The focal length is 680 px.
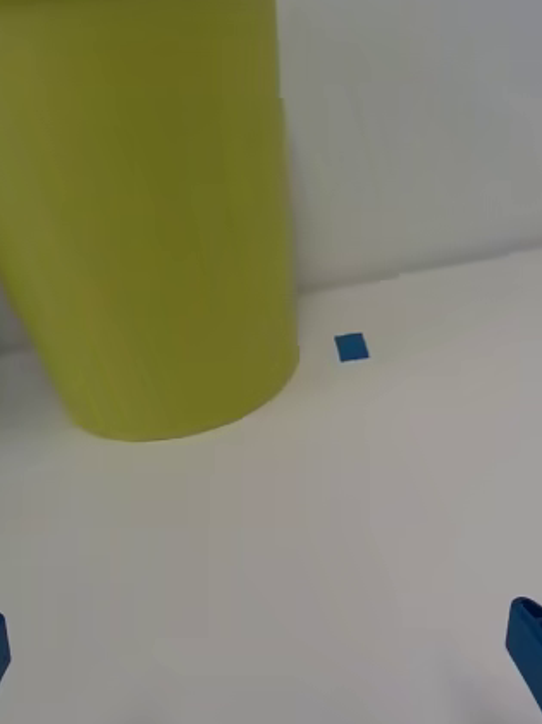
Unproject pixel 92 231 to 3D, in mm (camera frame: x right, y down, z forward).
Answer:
(-84, -61, 323)

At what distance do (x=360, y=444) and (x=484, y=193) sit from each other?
269 mm

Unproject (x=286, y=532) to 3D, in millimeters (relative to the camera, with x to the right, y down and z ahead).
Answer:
(7, 78, 304)

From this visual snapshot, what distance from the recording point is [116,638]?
263 mm

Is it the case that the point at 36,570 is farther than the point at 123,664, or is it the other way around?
the point at 36,570

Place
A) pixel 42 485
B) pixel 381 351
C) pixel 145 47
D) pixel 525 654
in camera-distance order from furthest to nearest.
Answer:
pixel 381 351 > pixel 42 485 > pixel 145 47 > pixel 525 654

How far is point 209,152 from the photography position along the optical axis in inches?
12.67

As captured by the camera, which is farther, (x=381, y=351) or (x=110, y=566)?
(x=381, y=351)

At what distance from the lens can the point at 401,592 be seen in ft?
0.860

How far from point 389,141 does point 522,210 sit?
12.3cm

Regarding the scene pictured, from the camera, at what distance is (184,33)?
29.3 centimetres

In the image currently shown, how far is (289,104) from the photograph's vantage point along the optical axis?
0.480 meters

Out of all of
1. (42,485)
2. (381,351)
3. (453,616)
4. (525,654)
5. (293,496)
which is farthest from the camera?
(381,351)

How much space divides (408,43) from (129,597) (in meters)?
0.396

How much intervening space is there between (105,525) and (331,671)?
0.143m

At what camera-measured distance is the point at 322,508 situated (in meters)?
0.314

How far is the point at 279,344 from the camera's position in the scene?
40.6 centimetres

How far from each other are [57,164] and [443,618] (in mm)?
250

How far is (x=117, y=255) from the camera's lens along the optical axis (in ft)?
1.083

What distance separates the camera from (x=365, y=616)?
0.254m

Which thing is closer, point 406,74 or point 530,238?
point 406,74

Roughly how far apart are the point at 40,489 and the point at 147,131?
0.642 feet

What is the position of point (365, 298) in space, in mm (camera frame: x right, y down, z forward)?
(71, -47, 518)
